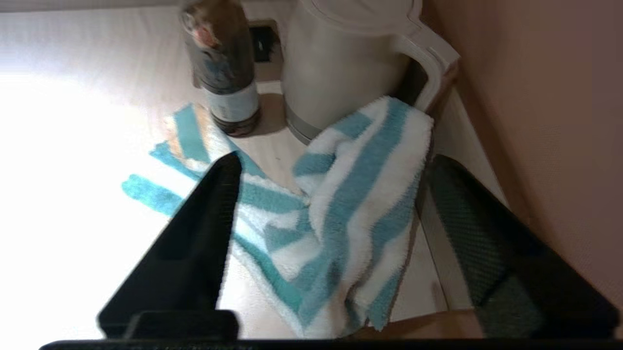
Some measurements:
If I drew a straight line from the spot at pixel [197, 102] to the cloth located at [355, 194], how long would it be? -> 11.0 inches
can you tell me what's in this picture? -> a gripper with two dark fingers is over a blue and white striped cloth on a pale surface, with a grey container with a handle and a small jar behind it.
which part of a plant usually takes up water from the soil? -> the roots
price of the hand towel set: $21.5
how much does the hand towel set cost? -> the hand towel set costs $21.5.
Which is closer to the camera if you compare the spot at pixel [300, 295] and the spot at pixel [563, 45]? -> The spot at pixel [563, 45]
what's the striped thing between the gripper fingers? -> a cloth or towel
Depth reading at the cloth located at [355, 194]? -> 11.8 inches
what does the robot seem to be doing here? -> it looks like it's about to pick up or move a striped cloth.
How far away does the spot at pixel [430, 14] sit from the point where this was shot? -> 13.3 inches
